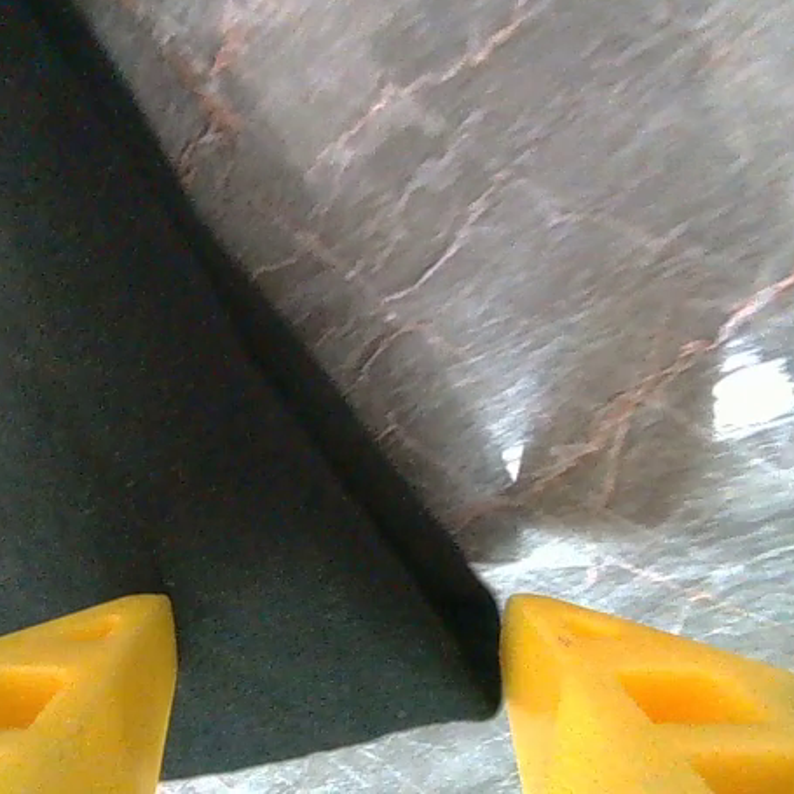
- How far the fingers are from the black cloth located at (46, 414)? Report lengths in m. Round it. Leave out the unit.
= 0.06
